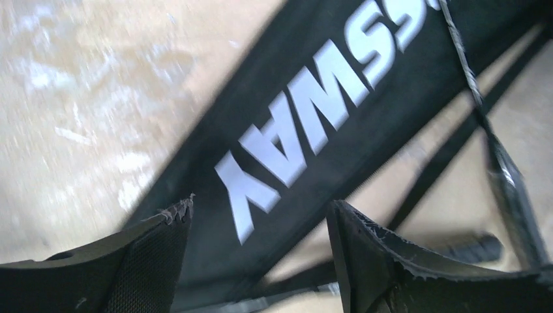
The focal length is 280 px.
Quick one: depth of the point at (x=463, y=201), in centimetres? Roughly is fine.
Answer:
28
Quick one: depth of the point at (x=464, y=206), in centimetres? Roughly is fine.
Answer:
28
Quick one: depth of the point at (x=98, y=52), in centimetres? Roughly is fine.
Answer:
17
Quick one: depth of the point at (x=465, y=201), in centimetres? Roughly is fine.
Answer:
28
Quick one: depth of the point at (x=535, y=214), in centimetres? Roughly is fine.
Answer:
32
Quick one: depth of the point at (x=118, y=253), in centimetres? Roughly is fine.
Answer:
8
